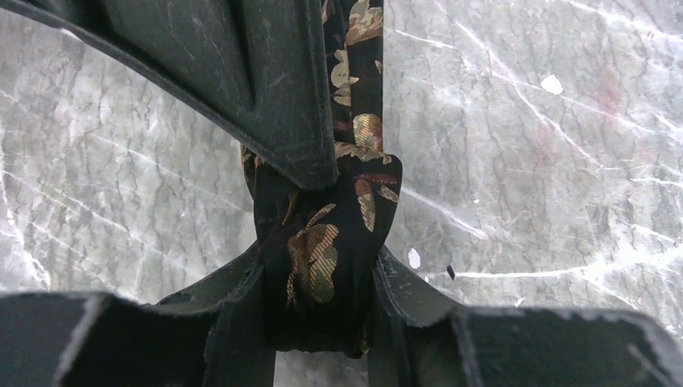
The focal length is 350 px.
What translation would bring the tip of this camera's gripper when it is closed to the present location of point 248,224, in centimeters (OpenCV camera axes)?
(-3.6, -0.4, 1.1)

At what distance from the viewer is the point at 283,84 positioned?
0.097 meters

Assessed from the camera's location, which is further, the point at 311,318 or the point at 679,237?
the point at 679,237

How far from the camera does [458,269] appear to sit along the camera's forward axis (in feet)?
0.490

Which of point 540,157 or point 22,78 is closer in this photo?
point 540,157

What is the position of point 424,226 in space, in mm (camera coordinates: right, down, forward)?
(37, 14, 154)

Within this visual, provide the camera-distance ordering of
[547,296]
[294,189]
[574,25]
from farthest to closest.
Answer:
[574,25] > [547,296] > [294,189]

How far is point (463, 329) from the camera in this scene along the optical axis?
0.032 metres

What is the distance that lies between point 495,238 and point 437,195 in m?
0.031

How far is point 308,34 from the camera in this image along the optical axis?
0.089m

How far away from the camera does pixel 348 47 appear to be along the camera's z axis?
0.158m

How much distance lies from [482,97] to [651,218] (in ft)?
0.292

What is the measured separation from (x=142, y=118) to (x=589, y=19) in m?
0.230

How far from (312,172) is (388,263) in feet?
0.122

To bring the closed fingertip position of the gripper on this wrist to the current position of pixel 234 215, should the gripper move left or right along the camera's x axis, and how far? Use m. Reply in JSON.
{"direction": "left", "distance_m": 0.043}

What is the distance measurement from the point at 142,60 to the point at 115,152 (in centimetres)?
10.4

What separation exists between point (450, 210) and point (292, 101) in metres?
0.090

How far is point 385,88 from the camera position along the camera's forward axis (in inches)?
6.70

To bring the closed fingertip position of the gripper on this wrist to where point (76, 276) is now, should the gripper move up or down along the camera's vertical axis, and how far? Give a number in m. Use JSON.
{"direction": "down", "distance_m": 0.020}

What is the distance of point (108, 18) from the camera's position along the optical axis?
87 mm

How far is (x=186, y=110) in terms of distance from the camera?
0.576 ft

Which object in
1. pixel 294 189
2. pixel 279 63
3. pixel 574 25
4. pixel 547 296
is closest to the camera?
pixel 279 63

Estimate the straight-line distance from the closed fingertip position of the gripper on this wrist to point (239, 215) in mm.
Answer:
43

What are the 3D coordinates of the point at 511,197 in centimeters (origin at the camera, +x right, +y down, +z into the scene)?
(7.6, 0.1, 15.5)

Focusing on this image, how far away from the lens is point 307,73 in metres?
0.096

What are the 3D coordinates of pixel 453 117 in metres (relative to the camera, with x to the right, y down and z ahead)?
(0.053, -0.037, 0.165)

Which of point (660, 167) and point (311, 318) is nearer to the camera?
point (311, 318)
